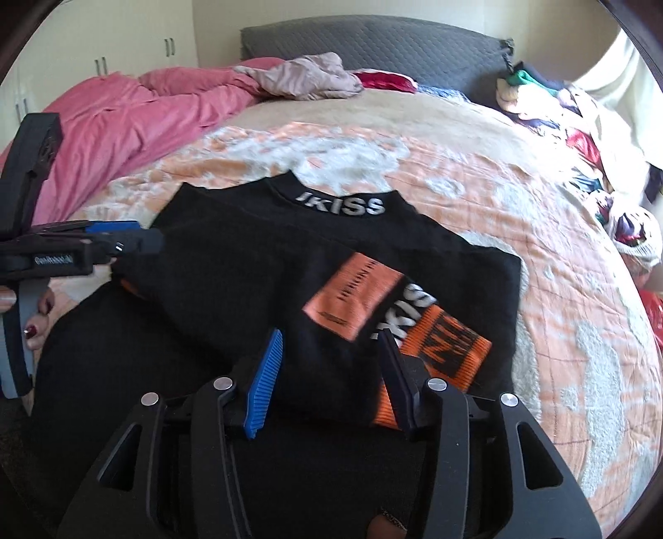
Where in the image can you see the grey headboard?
(373, 42)

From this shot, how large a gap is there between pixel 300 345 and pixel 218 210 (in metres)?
0.183

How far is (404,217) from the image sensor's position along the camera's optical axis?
249 millimetres

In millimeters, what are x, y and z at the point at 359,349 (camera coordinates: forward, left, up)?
(155, -19, -49)

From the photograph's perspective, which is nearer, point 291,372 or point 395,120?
point 291,372

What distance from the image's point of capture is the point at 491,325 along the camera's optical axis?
0.512 feet

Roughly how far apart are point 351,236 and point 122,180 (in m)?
0.460

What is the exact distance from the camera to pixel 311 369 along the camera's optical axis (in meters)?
0.146

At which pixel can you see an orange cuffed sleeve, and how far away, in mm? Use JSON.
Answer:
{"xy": [448, 336], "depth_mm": 149}

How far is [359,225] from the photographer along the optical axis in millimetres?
244

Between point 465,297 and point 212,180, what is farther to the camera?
point 212,180

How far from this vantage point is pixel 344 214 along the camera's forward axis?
25.6 centimetres

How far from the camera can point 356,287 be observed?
18.2cm

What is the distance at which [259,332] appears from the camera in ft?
0.522

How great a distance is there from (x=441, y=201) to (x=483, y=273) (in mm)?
144

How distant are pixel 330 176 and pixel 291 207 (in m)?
0.107

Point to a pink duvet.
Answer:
[124, 112]

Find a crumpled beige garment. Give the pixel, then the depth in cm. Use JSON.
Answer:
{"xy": [307, 79], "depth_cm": 83.4}

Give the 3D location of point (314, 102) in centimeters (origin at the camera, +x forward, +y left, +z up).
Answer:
(83.3, 6.0, 65.9)

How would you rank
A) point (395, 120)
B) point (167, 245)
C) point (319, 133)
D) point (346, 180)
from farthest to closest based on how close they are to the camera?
point (395, 120), point (319, 133), point (346, 180), point (167, 245)

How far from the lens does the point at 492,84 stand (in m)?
1.139
